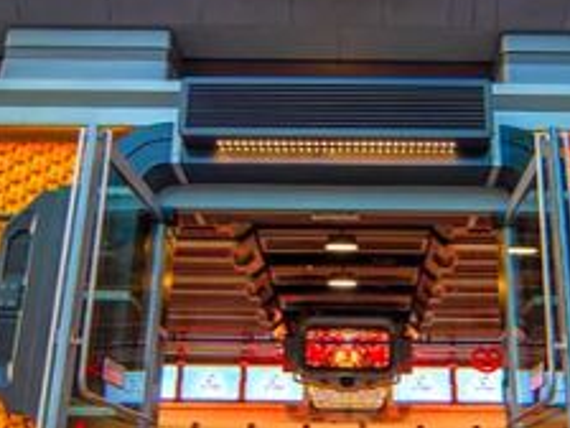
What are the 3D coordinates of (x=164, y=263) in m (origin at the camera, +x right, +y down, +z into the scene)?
(-0.91, 0.38, 6.11)

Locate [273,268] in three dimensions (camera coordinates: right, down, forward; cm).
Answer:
(-11, 68, 985)

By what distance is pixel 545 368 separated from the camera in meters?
4.39

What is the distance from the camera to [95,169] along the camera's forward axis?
14.2 feet

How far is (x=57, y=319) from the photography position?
12.9 ft

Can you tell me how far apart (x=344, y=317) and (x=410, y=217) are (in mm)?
5606

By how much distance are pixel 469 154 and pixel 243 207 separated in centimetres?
179

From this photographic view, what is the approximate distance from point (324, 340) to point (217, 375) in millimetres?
5403

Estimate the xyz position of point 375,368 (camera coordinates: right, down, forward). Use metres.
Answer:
(1.34, 2.22, 11.24)

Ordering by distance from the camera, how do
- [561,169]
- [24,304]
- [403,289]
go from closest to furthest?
[561,169] < [24,304] < [403,289]

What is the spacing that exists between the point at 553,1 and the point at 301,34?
2.11 meters

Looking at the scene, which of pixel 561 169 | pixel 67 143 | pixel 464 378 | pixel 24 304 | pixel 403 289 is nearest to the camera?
pixel 561 169

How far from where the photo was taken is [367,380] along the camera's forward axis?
1131cm

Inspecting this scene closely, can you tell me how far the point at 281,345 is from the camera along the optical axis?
13890 millimetres

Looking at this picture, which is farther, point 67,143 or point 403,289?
point 403,289

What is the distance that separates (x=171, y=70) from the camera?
264 inches

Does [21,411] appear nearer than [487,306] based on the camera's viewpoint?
Yes

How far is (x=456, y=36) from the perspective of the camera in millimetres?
6520

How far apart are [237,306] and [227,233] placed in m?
4.59

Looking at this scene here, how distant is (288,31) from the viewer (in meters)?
6.62

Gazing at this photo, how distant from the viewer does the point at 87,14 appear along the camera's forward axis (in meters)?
6.58

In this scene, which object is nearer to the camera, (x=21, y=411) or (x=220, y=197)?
(x=21, y=411)

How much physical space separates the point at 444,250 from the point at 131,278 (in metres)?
4.20
